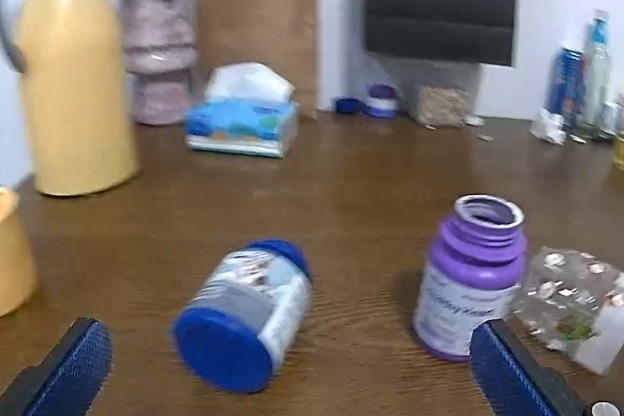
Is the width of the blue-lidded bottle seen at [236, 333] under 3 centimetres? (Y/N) N
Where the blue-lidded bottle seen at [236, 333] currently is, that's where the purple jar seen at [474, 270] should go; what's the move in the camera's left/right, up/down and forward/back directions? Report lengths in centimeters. 13.3 centimetres left, then 2.7 centimetres down, then 1.7 centimetres back
